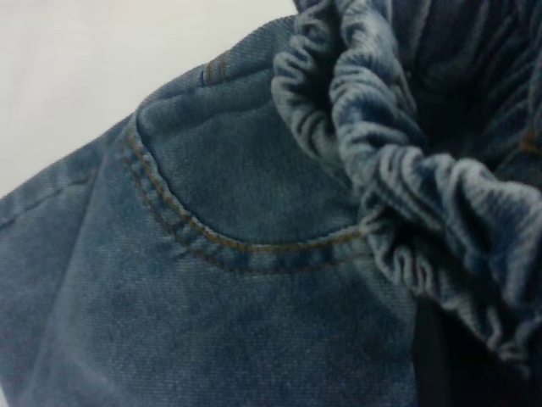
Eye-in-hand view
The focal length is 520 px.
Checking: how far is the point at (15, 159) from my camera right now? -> 278 millimetres.
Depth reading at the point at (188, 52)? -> 340 millimetres.
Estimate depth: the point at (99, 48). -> 316 millimetres.
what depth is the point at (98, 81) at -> 309 millimetres.
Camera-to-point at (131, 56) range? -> 323 millimetres.
